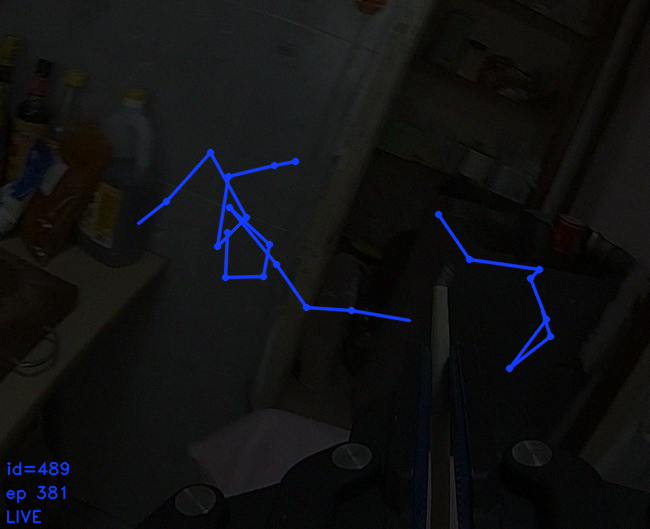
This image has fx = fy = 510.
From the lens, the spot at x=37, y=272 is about 0.588m away.
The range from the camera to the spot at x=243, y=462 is 0.513m.
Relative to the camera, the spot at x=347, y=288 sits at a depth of 1.779m.
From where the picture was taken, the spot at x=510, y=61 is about 1.875m away.
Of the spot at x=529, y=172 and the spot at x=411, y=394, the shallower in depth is the spot at x=411, y=394.
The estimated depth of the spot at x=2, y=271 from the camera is 0.557m.
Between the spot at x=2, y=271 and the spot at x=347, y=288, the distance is 1.323m.
